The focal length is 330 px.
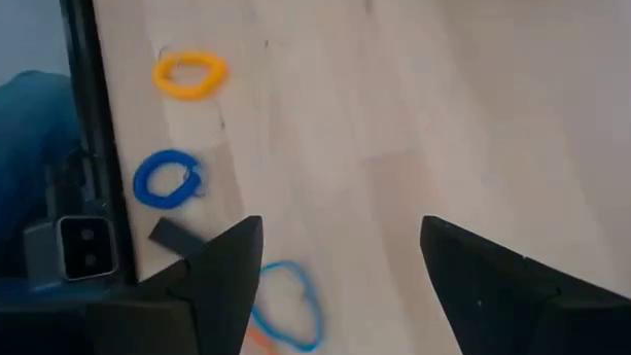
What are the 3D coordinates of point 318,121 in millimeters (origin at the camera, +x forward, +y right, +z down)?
(257, 2, -43)

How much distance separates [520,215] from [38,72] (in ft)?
1.350

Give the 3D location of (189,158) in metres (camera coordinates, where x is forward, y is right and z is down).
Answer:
(0.260, -0.098, -0.015)

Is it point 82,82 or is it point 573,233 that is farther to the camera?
point 82,82

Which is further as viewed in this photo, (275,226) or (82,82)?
(82,82)

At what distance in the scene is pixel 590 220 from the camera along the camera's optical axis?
0.225 m

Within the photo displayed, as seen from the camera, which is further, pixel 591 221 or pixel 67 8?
pixel 67 8

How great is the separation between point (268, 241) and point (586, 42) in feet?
0.896

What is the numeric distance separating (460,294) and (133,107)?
287 millimetres

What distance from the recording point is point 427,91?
24.9 centimetres

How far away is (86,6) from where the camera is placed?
11.75 inches

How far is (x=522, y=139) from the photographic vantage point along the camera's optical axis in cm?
23.7

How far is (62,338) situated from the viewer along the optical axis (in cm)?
3.6

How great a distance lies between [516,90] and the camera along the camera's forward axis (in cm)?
24.2

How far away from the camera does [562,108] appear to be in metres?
0.236

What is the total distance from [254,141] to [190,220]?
0.079 metres

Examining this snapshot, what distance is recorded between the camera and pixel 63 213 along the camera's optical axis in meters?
0.226
